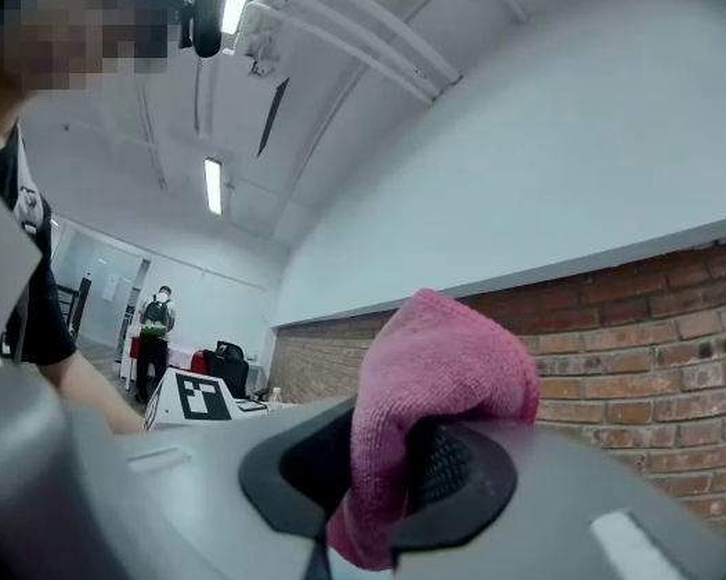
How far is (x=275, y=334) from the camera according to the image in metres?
3.77

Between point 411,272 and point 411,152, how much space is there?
85.0cm

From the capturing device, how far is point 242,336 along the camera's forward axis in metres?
3.60

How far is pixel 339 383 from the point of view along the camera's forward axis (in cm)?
128.6

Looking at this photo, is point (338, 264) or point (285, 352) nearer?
point (338, 264)

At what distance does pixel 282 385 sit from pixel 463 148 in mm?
2978

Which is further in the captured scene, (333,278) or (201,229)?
(201,229)

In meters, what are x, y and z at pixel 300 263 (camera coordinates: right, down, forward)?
(-0.857, -0.370, 2.814)

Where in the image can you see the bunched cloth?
(422, 362)

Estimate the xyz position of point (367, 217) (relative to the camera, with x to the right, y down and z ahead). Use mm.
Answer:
(23, -486, 1349)

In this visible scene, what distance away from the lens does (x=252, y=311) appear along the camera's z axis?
12.453 feet

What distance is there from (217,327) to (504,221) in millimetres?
4361

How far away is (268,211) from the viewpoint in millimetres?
3404

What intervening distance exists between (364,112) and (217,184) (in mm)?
2161

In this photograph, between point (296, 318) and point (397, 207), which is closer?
point (397, 207)

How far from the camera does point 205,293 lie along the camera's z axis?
349.8cm

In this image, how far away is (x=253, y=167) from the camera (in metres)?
2.49

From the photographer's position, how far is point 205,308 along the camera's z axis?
343.6 cm
